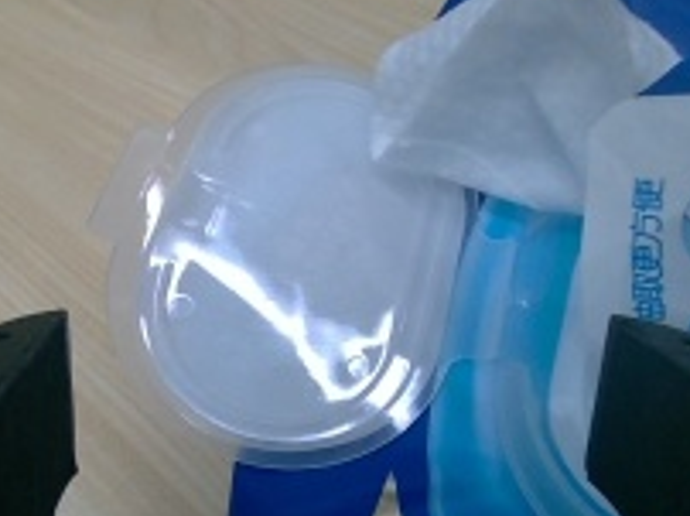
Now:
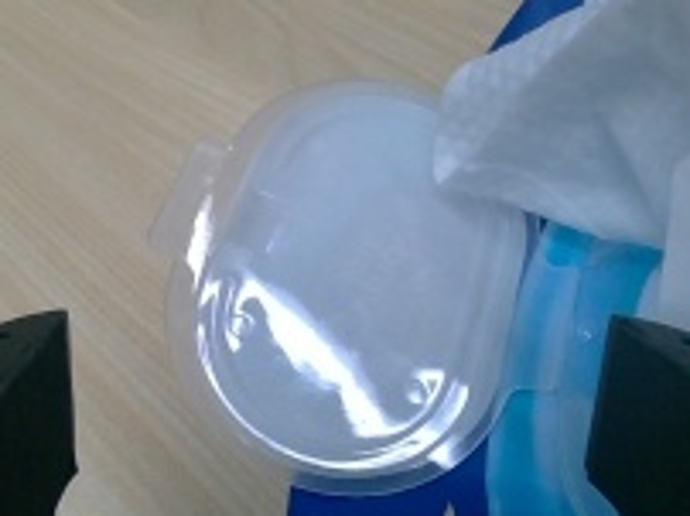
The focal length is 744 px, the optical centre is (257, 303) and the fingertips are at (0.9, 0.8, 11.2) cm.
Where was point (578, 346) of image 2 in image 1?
[516, 316]
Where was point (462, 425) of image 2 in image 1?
[404, 395]
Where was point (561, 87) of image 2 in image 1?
[485, 58]
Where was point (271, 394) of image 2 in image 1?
[213, 372]
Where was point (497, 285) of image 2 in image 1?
[436, 258]
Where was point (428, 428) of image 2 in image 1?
[370, 400]
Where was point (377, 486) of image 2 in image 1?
[318, 459]
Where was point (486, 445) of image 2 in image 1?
[428, 415]
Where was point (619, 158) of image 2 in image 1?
[546, 128]
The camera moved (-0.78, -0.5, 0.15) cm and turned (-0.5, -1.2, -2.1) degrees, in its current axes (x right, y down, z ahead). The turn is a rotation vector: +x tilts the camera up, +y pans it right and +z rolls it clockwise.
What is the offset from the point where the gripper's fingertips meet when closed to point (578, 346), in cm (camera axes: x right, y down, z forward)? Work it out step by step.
Match in image 1: (516, 316)
Lens distortion: small
With the camera's turn undone = (516, 316) rotated by (0.5, 1.2, 2.1) degrees = (533, 319)
Parallax in x = 533 - 578 = -45 px
Pixels from centre = 533 - 257 = 276 px
Depth = (focal length * move right - pixels from centre * move ahead) / parallax = (744 * (-0.78) - 276 * 0.15) / (-45) = (-580.32 - 41.4) / (-45) = -621.72 / (-45) = 13.8 cm
Right of the camera = (x - centre x) * depth / focal length = (578 - 257) * 13.8 / 744 = 6.0 cm
Down from the camera = (y - centre y) * depth / focal length = (346 - 303) * 13.8 / 744 = 0.8 cm
Offset = (right, down, depth) - fingertips = (6.0, 0.8, 13.8) - (0.9, 0.8, 11.2) = (5.1, 0.0, 2.6) cm
Between the fingers? no
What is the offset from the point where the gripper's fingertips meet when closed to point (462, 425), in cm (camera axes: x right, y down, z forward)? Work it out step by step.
Match in image 1: (404, 395)
Lens distortion: small
With the camera's turn undone = (404, 395) rotated by (0.5, 1.2, 2.1) degrees = (417, 394)
Parallax in x = 417 - 462 = -45 px
Pixels from centre = 417 - 257 = 160 px
Depth = (focal length * move right - pixels from centre * move ahead) / parallax = (744 * (-0.78) - 160 * 0.15) / (-45) = (-580.32 - 24) / (-45) = -604.32 / (-45) = 13.4 cm
Right of the camera = (x - centre x) * depth / focal length = (462 - 257) * 13.4 / 744 = 3.7 cm
Down from the camera = (y - centre y) * depth / focal length = (425 - 303) * 13.4 / 744 = 2.2 cm
Offset = (right, down, depth) - fingertips = (3.7, 2.2, 13.4) - (0.9, 0.8, 11.2) = (2.8, 1.4, 2.2) cm
Between the fingers? no
